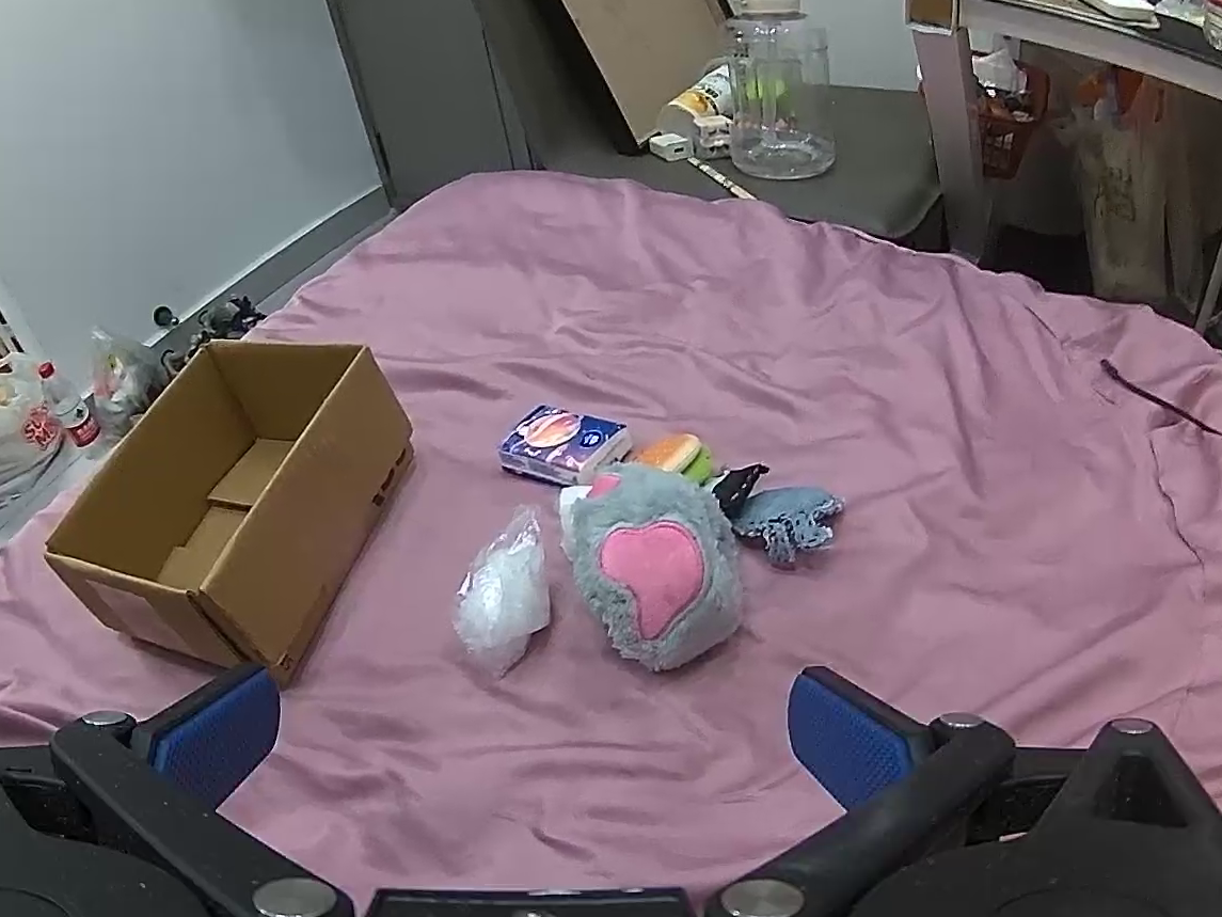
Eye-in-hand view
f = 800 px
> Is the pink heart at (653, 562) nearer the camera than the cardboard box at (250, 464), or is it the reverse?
The pink heart
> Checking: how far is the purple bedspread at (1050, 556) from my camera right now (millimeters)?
362mm
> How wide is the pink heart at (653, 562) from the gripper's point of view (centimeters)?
3.6cm
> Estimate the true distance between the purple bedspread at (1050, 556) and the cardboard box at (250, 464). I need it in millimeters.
523mm
